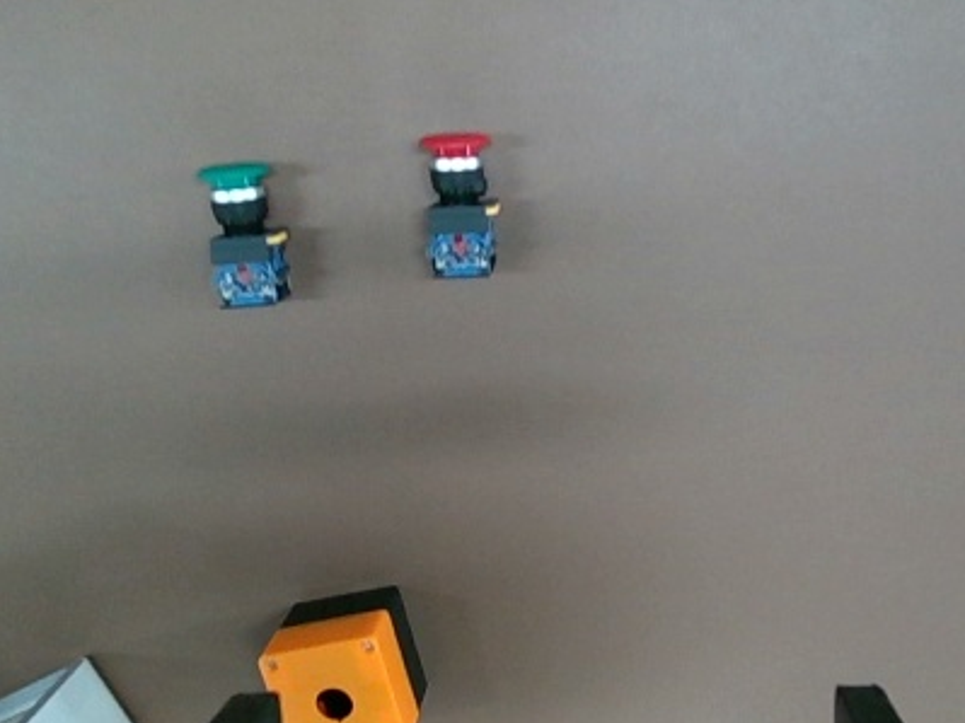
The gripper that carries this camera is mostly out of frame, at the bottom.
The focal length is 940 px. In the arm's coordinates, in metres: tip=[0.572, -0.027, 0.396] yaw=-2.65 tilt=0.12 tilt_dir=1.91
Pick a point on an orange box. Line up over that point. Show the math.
Orange box: pixel (339, 663)
Where the gripper would land: (608, 306)
Error right in the picture ≈ -0.159 m
Error up in the picture ≈ -0.198 m
Picture right, in the arm's axes = (cos(yaw), sin(yaw)) = (cos(-2.65), sin(-2.65)) = (-0.882, -0.472)
Picture up, in the arm's axes = (-sin(yaw), cos(yaw)) = (0.472, -0.882)
Move = error right × picture right + error up × picture up = -0.159 × (-0.882, -0.472) + (-0.198) × (0.472, -0.882) = (0.047, 0.250) m
Goal = tip + move = (0.572, -0.027) + (0.047, 0.250) = (0.619, 0.223) m
Distance to move = √(0.047² + 0.250²) = 0.254 m
Lined up to begin with (within 0.02 m)? 0.254 ≥ 0.02, so no
